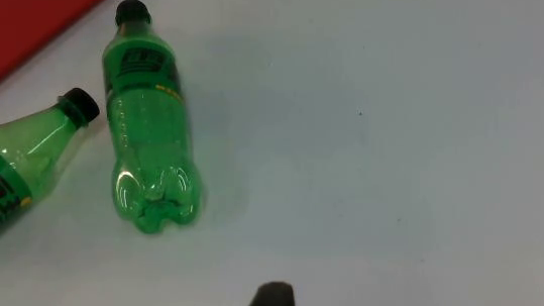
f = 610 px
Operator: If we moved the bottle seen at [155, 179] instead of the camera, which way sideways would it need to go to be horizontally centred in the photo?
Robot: right
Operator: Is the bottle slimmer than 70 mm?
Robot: yes
